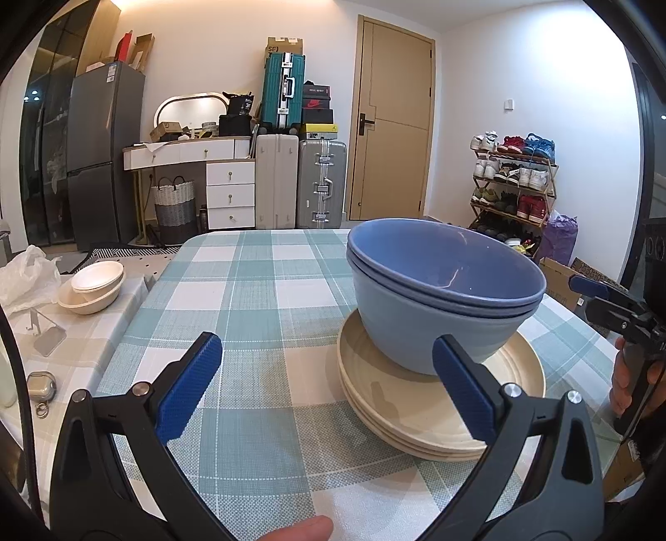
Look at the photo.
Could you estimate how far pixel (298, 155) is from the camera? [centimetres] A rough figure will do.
The depth is 211 cm.
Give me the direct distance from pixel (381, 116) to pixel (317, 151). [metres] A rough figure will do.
Around 1.28 m, point to point.
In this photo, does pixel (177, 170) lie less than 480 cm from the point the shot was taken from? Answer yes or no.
yes
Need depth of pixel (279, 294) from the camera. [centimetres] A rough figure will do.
I'd say 41 cm.
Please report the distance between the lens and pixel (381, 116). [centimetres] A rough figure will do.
Looks like 273 cm.
